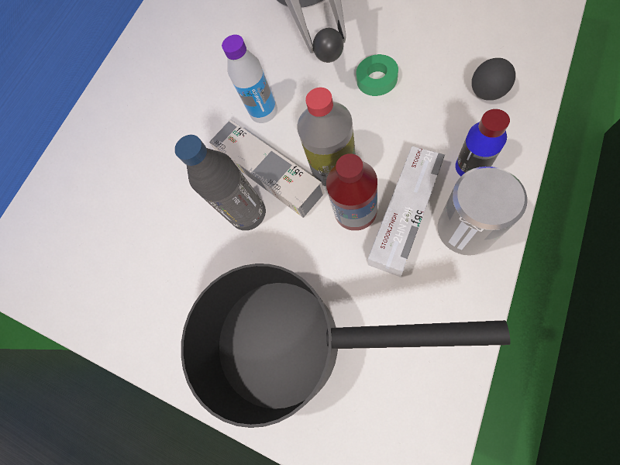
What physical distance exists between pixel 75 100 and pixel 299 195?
51.8 centimetres

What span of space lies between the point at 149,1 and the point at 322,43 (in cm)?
50.6

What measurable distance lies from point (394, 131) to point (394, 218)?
0.527 ft

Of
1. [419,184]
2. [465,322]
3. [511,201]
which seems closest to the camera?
[465,322]

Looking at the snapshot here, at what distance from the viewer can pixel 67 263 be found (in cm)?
56.9

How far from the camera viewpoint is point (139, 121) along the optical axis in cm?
64.1

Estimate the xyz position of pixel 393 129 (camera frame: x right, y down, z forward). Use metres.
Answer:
(0.128, -0.158, 0.545)

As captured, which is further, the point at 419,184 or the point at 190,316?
the point at 419,184

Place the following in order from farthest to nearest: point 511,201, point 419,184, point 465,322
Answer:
point 419,184 → point 511,201 → point 465,322

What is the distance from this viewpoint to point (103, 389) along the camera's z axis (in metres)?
0.73

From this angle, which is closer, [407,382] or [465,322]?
[465,322]

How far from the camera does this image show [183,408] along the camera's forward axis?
1.528ft

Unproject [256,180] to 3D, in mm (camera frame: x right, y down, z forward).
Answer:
(-83, -79, 544)

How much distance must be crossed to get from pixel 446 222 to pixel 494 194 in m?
0.07

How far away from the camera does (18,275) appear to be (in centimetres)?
57.9

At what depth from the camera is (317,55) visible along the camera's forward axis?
485 millimetres

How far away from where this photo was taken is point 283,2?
0.66 metres

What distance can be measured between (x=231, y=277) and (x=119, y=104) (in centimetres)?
46.1

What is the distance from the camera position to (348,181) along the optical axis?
39.5 centimetres

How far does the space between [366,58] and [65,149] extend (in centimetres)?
56.1

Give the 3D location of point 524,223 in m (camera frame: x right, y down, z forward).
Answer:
(0.283, -0.012, 0.466)

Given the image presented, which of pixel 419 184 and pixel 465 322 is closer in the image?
pixel 465 322

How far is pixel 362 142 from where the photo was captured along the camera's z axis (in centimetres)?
54.8
